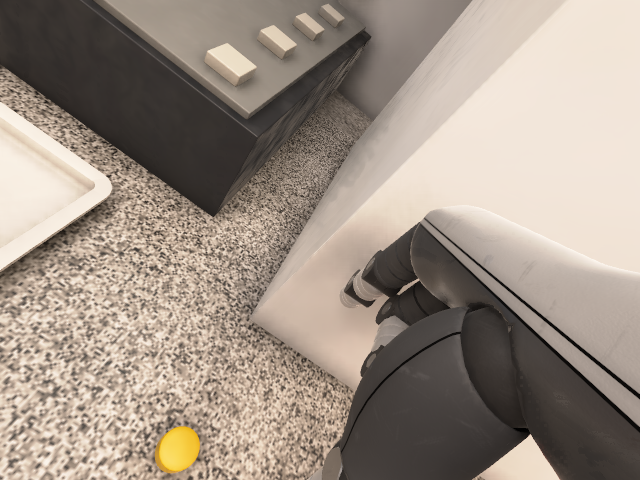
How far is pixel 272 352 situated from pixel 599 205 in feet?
1.045

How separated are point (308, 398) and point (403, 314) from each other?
22.5cm

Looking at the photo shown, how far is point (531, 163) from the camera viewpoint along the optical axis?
0.206 meters

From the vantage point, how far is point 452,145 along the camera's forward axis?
21.4 cm

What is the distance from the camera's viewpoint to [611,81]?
172 millimetres

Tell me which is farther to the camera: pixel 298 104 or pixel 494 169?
pixel 298 104

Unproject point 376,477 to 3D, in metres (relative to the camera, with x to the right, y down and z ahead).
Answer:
(0.017, 0.069, 0.105)

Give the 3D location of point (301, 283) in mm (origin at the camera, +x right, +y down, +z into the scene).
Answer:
(-17, 41, 335)

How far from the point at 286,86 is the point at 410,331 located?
389mm

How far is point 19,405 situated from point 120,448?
0.079m

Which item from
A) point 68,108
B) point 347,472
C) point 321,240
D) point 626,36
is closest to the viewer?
point 347,472

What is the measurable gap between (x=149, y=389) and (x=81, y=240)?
160 millimetres

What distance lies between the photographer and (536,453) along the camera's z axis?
1.252 ft

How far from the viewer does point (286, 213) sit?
52.9 cm

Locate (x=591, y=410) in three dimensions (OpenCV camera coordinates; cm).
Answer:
(5.0, 3.1, 6.6)

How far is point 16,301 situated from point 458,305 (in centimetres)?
34.8

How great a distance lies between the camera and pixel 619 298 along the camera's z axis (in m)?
0.074

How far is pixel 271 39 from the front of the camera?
0.444m

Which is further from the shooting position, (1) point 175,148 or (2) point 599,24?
(1) point 175,148

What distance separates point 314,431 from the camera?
1.217 feet

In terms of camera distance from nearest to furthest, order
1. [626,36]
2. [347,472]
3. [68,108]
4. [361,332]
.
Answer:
[347,472], [626,36], [361,332], [68,108]

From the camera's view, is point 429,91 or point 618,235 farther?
point 429,91

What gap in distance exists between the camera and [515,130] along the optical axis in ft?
0.652
